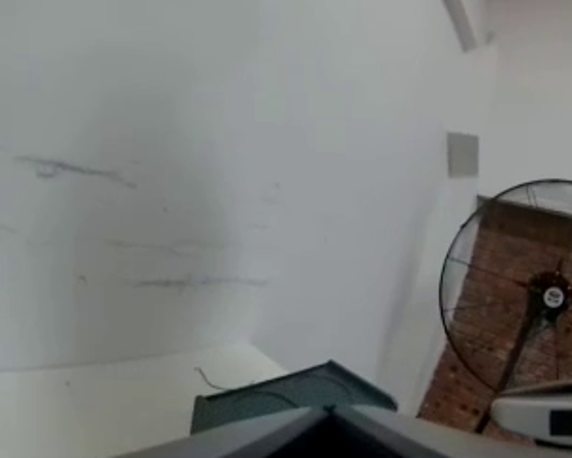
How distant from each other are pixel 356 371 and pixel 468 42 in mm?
1574

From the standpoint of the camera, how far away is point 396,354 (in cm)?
126.1

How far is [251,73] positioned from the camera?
484 millimetres

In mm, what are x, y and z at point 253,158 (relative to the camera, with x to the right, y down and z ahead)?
(-59, -129, 527)

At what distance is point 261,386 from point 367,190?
0.635m

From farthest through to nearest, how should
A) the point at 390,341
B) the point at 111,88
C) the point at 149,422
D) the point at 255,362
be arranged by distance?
the point at 390,341 > the point at 255,362 > the point at 111,88 > the point at 149,422

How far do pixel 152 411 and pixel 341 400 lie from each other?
25.9cm

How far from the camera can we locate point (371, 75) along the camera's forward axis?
2.338ft

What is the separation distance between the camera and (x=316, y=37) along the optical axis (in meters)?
0.560

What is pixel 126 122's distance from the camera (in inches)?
14.55

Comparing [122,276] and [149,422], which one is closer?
[149,422]

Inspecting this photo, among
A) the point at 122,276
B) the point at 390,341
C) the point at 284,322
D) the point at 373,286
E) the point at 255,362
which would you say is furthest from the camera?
the point at 390,341

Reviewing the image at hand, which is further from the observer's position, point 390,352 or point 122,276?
point 390,352

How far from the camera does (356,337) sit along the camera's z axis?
96.3cm

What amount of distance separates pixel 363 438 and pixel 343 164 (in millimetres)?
683

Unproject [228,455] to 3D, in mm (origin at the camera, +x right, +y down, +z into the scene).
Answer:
(-18, 62, 65)

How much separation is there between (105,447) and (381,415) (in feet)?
1.122

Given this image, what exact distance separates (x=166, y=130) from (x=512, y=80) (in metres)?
1.574

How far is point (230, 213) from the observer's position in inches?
20.38

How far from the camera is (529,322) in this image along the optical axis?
749 mm

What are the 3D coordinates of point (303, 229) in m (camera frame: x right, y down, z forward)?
(0.039, -0.001, 0.658)

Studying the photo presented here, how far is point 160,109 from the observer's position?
1.306 feet

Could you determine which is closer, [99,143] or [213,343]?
[99,143]
